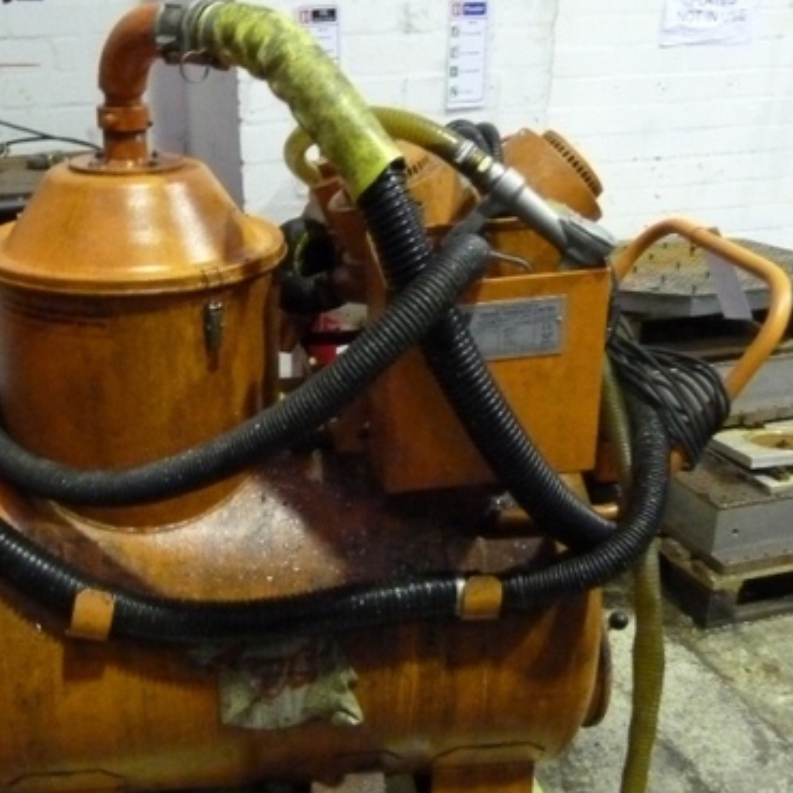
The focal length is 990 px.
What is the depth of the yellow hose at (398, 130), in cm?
133.9
